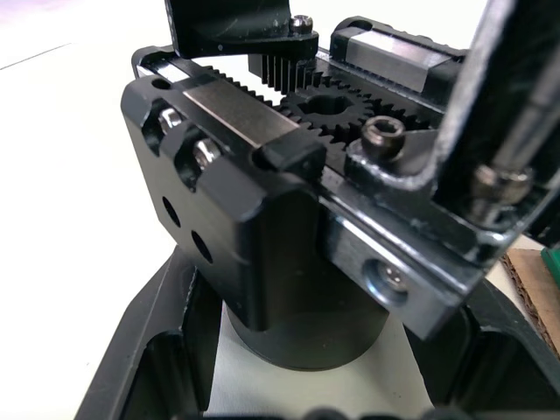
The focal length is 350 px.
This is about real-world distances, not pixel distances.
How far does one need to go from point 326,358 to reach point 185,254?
4.0 centimetres

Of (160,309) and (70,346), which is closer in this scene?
(160,309)

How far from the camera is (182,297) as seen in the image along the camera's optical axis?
6.4 cm

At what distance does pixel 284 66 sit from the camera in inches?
2.83

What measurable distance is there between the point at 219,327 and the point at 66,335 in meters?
0.05

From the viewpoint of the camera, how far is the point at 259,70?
0.08 m

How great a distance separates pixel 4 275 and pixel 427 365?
119 mm

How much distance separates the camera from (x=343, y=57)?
0.07 meters

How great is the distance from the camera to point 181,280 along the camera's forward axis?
0.219ft

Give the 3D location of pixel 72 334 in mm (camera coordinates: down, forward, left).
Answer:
(34, 92, 57)

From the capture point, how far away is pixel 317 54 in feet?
0.24

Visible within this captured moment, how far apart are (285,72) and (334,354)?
0.06m

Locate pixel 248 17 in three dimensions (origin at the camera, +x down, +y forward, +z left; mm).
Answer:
(-40, 71, 7)

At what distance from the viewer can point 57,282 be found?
0.336ft

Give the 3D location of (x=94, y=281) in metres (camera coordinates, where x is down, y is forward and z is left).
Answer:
(0.022, 0.103, 0.056)

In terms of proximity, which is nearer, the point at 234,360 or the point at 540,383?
the point at 540,383

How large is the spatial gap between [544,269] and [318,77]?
94 millimetres

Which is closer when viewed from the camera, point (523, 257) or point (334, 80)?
point (334, 80)

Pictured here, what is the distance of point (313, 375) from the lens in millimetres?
87

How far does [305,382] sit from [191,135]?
0.07 metres

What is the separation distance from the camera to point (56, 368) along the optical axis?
0.09 metres
